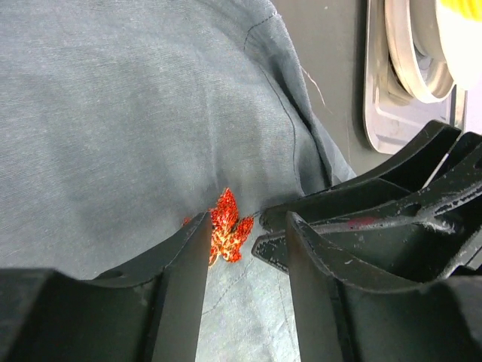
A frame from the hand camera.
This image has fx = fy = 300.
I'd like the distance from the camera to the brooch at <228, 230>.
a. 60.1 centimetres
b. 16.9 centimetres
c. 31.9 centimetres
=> b. 16.9 centimetres
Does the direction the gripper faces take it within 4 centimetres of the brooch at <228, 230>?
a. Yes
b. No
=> a. Yes
